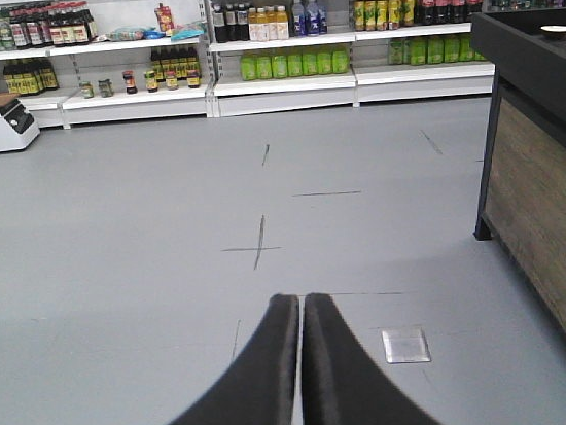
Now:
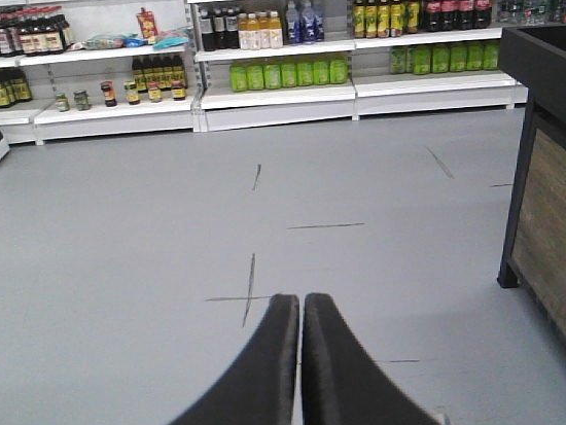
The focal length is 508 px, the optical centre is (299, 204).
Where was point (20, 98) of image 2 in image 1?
[47, 86]
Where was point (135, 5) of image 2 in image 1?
[153, 1]
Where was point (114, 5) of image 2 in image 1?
[135, 1]
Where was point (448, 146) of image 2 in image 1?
[439, 128]
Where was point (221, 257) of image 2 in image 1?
[235, 218]
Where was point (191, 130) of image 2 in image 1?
[205, 115]
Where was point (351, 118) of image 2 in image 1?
[352, 105]
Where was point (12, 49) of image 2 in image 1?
[42, 41]
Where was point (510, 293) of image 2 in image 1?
[484, 244]
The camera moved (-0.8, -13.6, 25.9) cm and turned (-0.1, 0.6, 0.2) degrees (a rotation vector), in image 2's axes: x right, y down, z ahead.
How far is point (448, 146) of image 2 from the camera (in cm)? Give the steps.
Same point in image 1: (439, 128)
Lens distortion: small
Corrected for the turn = (439, 128) rotated by (0.1, -0.6, -0.2) degrees = (433, 127)
Disparity in y = 127 - 146 = -19 px
Pixels from centre = 127 - 204 = -77 px
Depth = (focal length × move down - pixels from centre × move ahead) / disparity = (508 × (-13.6) - (-77) × 25.9) / (-19) = (-6908.8 - (-1994.3)) / (-19) = -4914.5 / (-19) = 258.7 cm
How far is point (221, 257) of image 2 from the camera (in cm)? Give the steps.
Same point in image 1: (235, 218)
Lens distortion: small
Corrected for the turn = (235, 218) rotated by (0.1, -0.6, -0.2) degrees = (230, 217)
Disparity in y = 217 - 257 = -40 px
Pixels from centre = 217 - 204 = 13 px
Depth = (focal length × move down - pixels from centre × move ahead) / disparity = (508 × (-13.6) - 13 × 25.9) / (-40) = (-6908.8 - 336.7) / (-40) = -7245.5 / (-40) = 181.1 cm
